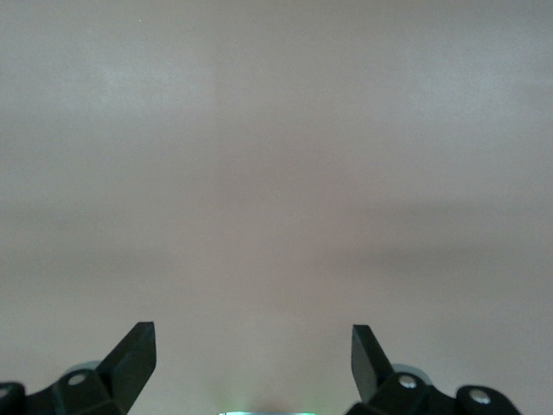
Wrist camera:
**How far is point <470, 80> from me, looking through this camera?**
51.2 centimeters

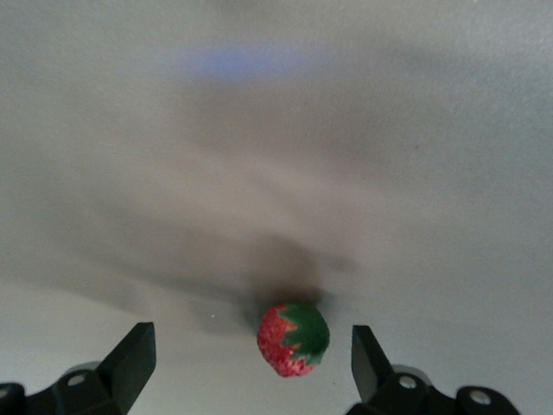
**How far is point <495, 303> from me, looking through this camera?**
15.2 centimeters

